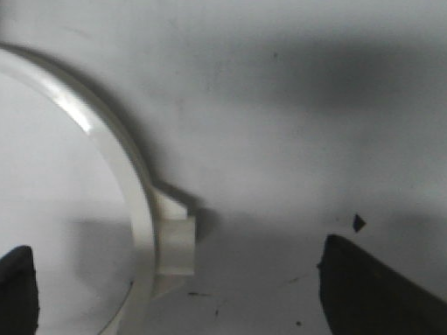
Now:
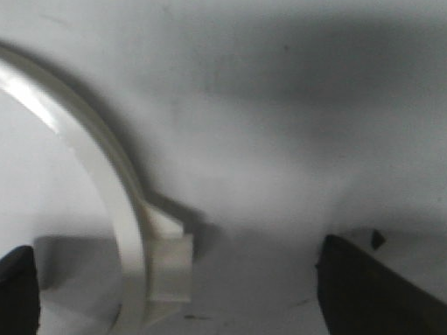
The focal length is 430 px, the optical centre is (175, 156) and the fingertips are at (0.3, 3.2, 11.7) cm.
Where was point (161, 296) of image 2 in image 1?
[167, 270]
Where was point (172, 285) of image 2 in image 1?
[177, 260]
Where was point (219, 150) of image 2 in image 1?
[218, 144]
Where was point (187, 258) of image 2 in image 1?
[190, 237]
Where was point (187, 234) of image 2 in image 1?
[190, 216]
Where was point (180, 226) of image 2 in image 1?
[184, 209]
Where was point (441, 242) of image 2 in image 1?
[418, 225]
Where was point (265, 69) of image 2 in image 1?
[258, 75]
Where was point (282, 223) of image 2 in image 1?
[275, 209]
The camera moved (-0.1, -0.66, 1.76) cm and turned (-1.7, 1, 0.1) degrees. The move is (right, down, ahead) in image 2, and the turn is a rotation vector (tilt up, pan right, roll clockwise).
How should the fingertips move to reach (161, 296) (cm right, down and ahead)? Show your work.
In image 1: (167, 270)
Lens distortion: small
Corrected for the turn = (167, 270) rotated by (1.7, -1, -0.1) degrees = (160, 257)
Shift in y = 257 − 296 = -39 px
Pixels from centre = 257 − 156 = 101 px
Depth = (focal length × move down − pixels from centre × move ahead) ÷ shift = (430 × (-0.66) − 101 × 1.76) ÷ (-39) = (-283.8 − 177.76) ÷ (-39) = -461.56 ÷ (-39) = 11.8 cm
Right of the camera = (x − centre x) × depth ÷ focal length = (161 − 175) × 11.8 ÷ 430 = -0.4 cm
Down from the camera = (y − centre y) × depth ÷ focal length = (296 − 156) × 11.8 ÷ 430 = 3.8 cm
Offset = (right, down, depth) − fingertips = (-0.4, 3.8, 11.8) − (0.3, 3.2, 11.7) = (-0.7, 0.6, 0.1) cm
If I closed now, would that point be between the fingertips? yes
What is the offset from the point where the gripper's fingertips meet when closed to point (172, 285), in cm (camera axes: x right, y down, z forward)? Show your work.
In image 1: (177, 260)
Lens distortion: small
Corrected for the turn = (177, 260) rotated by (1.7, -1, -0.1) degrees = (170, 247)
Shift in y = 247 − 285 = -38 px
Pixels from centre = 247 − 156 = 91 px
Depth = (focal length × move down − pixels from centre × move ahead) ÷ shift = (430 × (-0.66) − 91 × 1.76) ÷ (-38) = (-283.8 − 160.16) ÷ (-38) = -443.96 ÷ (-38) = 11.7 cm
Right of the camera = (x − centre x) × depth ÷ focal length = (172 − 175) × 11.7 ÷ 430 = -0.1 cm
Down from the camera = (y − centre y) × depth ÷ focal length = (285 − 156) × 11.7 ÷ 430 = 3.5 cm
Offset = (right, down, depth) − fingertips = (-0.1, 3.5, 11.7) − (0.3, 3.2, 11.7) = (-0.4, 0.3, 0.0) cm
If I closed now, would that point be between the fingertips? yes
